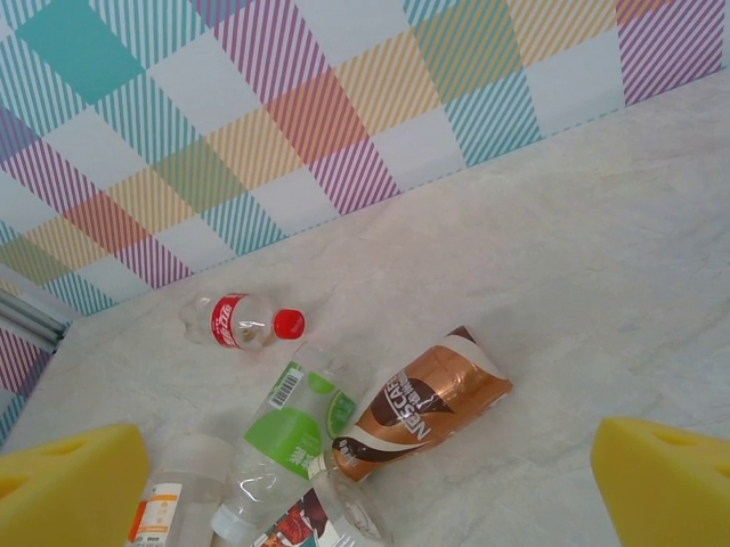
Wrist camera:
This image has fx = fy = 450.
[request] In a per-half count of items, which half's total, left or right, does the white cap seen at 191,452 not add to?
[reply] right
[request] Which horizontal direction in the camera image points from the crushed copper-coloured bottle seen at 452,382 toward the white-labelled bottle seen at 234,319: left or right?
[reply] left
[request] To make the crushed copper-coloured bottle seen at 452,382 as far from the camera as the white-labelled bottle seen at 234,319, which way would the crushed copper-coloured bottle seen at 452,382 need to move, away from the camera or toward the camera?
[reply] away from the camera
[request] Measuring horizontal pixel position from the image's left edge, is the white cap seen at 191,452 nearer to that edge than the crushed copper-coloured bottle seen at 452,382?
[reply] yes
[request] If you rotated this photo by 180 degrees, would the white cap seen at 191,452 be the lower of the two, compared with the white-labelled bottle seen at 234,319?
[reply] no
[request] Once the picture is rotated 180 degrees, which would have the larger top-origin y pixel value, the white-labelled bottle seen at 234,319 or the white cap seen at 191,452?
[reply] the white-labelled bottle
